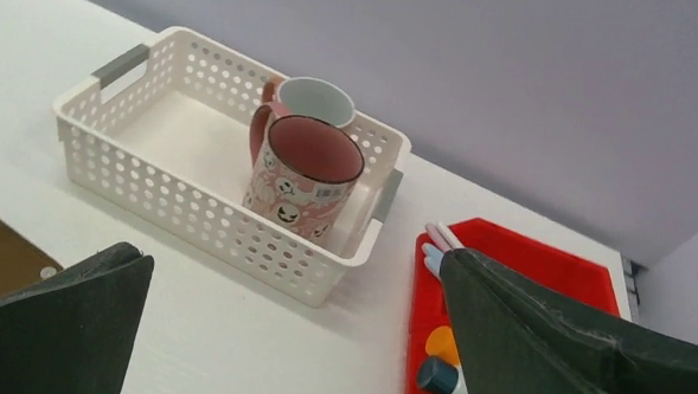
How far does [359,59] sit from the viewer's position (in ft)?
2.133

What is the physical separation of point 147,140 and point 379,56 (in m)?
0.299

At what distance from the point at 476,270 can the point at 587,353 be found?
0.153 ft

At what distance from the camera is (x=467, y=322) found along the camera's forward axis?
0.131m

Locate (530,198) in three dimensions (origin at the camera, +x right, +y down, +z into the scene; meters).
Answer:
(0.239, 0.001, 0.702)

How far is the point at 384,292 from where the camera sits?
1.657 ft

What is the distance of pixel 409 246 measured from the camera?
0.563 meters

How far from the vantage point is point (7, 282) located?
35.0 centimetres

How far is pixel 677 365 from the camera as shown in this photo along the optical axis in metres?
0.065

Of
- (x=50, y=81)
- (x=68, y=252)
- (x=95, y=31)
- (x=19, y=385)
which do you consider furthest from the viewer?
(x=95, y=31)

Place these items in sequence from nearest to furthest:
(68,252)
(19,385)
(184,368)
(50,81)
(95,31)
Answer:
1. (19,385)
2. (184,368)
3. (68,252)
4. (50,81)
5. (95,31)

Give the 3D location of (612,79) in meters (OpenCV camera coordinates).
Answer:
(0.285, -0.128, 0.581)

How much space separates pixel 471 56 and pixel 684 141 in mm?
252

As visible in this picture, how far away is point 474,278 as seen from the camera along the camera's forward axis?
125 mm

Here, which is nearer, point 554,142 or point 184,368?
point 184,368

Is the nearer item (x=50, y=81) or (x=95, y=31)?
(x=50, y=81)

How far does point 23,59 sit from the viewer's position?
1.798 ft

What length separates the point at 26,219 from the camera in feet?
1.366

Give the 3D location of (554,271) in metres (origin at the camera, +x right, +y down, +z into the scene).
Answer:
(0.203, 0.074, 0.530)

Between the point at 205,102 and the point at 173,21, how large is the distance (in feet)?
0.594

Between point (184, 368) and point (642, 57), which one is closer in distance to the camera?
point (184, 368)

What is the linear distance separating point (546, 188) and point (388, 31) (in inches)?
11.39

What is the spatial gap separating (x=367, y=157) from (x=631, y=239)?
1.235 feet
